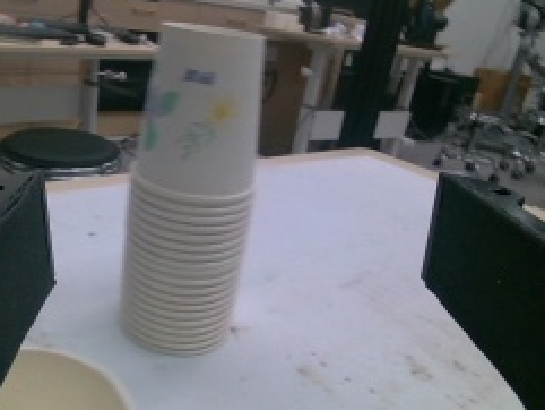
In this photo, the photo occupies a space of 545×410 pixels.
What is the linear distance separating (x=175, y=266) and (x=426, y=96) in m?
4.268

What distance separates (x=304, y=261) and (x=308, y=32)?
2.193 meters

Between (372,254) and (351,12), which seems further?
(351,12)

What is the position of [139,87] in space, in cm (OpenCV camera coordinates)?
(-78.8, -69.4, 280.1)

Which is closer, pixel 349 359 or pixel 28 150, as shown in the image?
pixel 349 359

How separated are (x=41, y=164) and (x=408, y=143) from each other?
10.217ft

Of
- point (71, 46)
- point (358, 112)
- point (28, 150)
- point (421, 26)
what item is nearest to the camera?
point (28, 150)

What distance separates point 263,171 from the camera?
0.629m

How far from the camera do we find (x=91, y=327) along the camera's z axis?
28.8 cm

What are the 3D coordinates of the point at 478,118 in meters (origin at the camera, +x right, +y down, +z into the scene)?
(1.238, -0.529, 3.219)

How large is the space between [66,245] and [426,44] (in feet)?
12.956

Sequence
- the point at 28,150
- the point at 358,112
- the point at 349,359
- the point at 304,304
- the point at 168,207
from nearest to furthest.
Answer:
the point at 168,207 → the point at 349,359 → the point at 304,304 → the point at 28,150 → the point at 358,112

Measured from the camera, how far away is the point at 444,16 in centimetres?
401.5

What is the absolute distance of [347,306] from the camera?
373mm

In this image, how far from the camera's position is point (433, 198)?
65.7cm

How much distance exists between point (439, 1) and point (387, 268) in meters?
4.199

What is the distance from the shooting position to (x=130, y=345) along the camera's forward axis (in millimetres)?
282

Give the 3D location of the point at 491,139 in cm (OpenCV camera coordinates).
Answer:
(169.1, -51.8, 414.2)

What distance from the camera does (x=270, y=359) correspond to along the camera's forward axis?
30.1cm

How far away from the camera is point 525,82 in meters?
4.668

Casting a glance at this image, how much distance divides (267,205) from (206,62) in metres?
0.308

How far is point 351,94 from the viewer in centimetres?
158.2

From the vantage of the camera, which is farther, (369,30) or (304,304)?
(369,30)
